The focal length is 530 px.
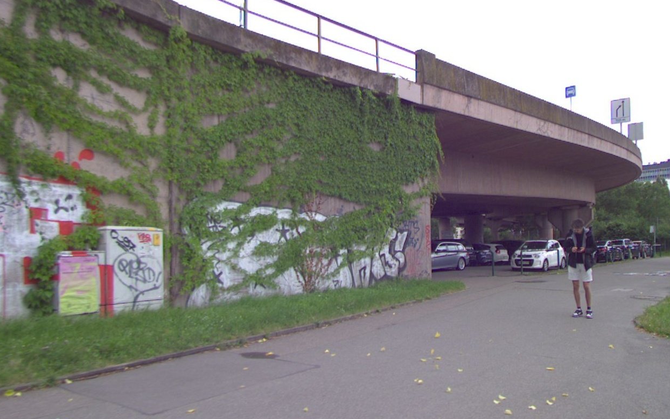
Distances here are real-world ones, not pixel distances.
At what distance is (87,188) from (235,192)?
3.14 meters

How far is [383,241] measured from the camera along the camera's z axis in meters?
15.5

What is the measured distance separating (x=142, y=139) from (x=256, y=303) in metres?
3.55

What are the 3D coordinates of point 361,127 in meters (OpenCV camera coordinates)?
(0.75, -2.16, 14.83)

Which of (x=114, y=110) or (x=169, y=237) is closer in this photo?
(x=114, y=110)

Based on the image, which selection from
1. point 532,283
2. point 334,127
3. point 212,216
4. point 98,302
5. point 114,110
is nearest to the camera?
point 98,302

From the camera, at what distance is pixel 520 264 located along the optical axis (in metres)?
24.3

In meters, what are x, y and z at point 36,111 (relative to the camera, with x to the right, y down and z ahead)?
(-4.49, -1.42, 8.38)

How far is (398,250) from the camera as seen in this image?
15.9 m

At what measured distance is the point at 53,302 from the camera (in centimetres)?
820

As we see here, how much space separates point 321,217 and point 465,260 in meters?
14.1

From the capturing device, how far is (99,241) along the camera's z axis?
9017 millimetres

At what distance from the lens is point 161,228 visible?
9795 millimetres

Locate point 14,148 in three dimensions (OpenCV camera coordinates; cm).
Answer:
(-465, -84, 807)

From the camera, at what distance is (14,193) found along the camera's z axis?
8.05 m

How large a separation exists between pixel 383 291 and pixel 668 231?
67.5 metres

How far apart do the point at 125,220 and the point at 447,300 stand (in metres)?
7.12

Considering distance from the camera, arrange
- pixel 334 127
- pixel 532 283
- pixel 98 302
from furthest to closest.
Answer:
pixel 532 283 → pixel 334 127 → pixel 98 302

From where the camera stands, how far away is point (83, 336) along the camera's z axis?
6.65 m

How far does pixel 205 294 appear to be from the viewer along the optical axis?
10.9 meters

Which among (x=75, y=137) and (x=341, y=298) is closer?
(x=75, y=137)

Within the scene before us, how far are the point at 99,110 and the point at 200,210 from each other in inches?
101

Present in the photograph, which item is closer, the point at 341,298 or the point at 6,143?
the point at 6,143
